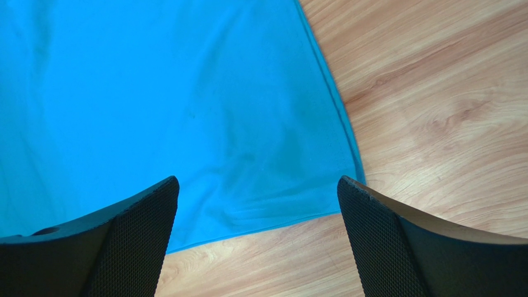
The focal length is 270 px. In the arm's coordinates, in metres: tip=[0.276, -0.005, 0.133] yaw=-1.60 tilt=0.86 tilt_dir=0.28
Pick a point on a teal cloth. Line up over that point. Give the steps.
Teal cloth: pixel (158, 89)
Spot straight below the gripper: (301, 155)
Gap right in the image ≈ -0.168 m
Gap up in the image ≈ 0.074 m
Image right, in the arm's axes = (cos(yaw), sin(yaw)) = (cos(-1.60), sin(-1.60)) = (-0.029, -1.000)
Image up, in the arm's axes = (-sin(yaw), cos(yaw)) = (1.000, -0.029)
Move = gap right × image right + gap up × image up = -0.168 × (-0.029, -1.000) + 0.074 × (1.000, -0.029) = (0.079, 0.166) m
Goal = tip + move = (0.276, -0.005) + (0.079, 0.166) = (0.355, 0.161) m
Distance to move = √(0.079² + 0.166²) = 0.184 m
Lined up already (within 0.02 m)? 0.184 ≥ 0.02, so no
